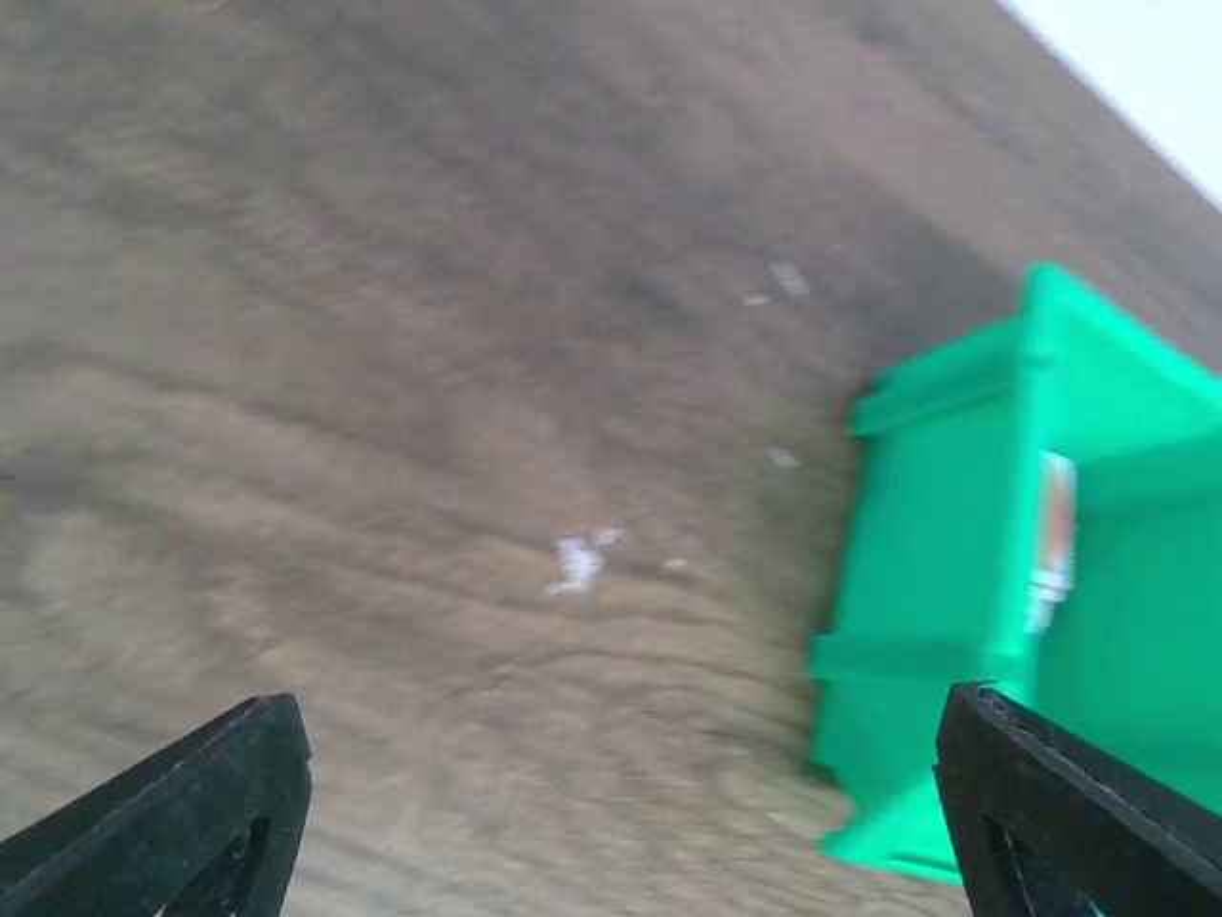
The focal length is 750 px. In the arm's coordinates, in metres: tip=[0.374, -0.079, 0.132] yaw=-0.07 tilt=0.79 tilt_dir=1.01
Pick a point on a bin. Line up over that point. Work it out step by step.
Bin: at (948, 577)
Spot straight below the gripper: (429, 694)
Offset right in the picture ≈ 0.136 m
Offset up in the picture ≈ 0.031 m
Picture right, in the arm's axes = (cos(yaw), sin(yaw)) = (cos(-0.07), sin(-0.07)) = (0.998, -0.070)
Picture up, in the arm's axes = (-sin(yaw), cos(yaw)) = (0.070, 0.998)
Move = offset right * picture right + offset up * picture up = 0.136 * (0.998, -0.070) + 0.031 * (0.070, 0.998) = (0.138, 0.021) m
Goal = tip + move = (0.374, -0.079) + (0.138, 0.021) = (0.512, -0.058) m
Length of the move = sqrt(0.138^2 + 0.021^2) = 0.140 m
Already lined up (within 0.02 m)? 0.140 >= 0.02, so no
